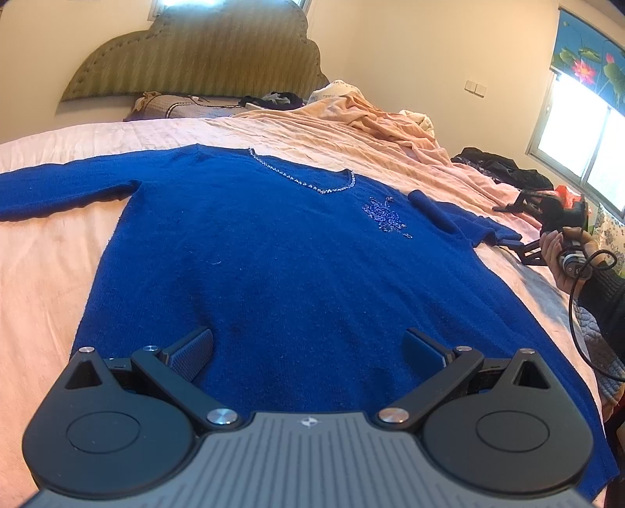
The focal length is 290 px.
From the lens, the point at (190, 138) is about 43.6 centimetres away.
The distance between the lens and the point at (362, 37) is 193.0 centimetres.
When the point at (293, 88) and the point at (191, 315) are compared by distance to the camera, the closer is the point at (191, 315).
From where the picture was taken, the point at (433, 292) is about 22.4 centimetres away.
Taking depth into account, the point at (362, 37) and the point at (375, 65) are 30.5 centimetres apart.
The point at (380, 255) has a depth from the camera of 25.0 centimetres.
